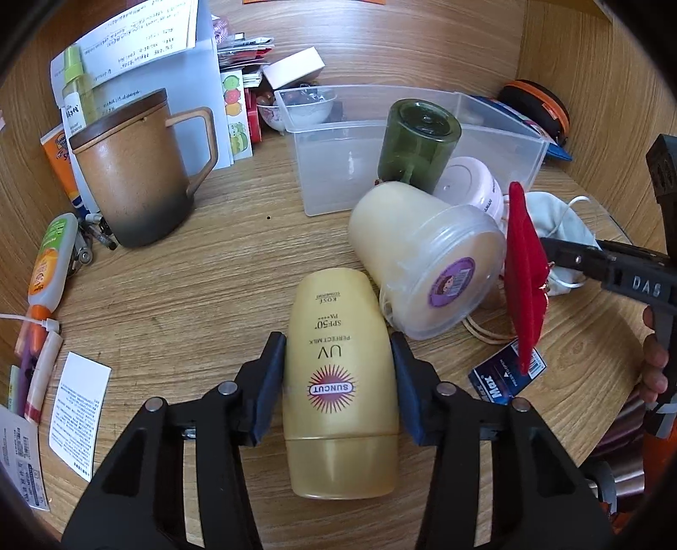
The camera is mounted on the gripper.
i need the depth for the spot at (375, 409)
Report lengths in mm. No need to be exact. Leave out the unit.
83
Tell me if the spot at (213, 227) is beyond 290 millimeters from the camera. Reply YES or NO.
NO
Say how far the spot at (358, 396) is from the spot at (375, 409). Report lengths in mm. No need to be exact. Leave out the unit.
8
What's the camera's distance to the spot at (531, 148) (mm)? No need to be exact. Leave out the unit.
182
